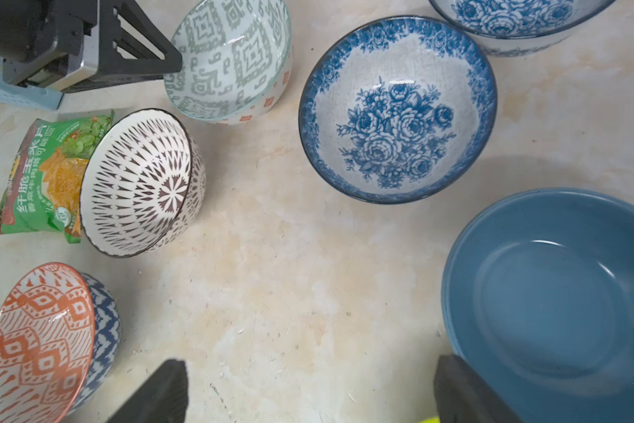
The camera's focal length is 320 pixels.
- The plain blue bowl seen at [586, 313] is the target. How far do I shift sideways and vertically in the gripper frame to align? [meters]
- Right by 0.157 metres / down by 0.058 metres.
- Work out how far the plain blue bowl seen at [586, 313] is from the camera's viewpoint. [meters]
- 0.181 metres.
